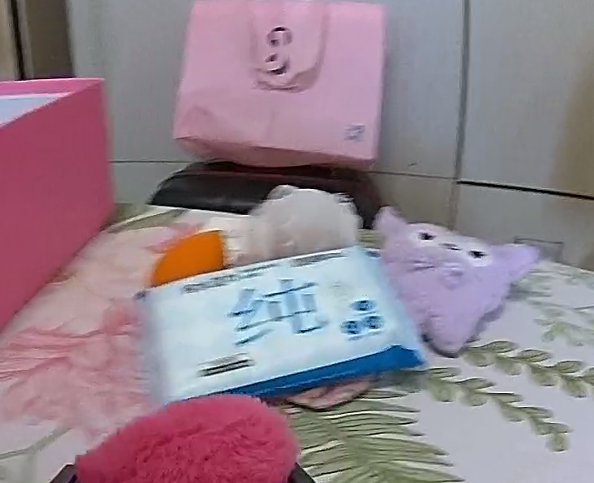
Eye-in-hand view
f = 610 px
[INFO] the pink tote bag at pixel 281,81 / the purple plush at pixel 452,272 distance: 67 cm.
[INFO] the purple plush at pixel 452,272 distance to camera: 33 cm.
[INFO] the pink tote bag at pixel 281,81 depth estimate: 94 cm.
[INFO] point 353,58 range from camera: 92 cm.
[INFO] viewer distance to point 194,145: 97 cm.
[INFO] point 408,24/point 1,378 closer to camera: Point 1,378.
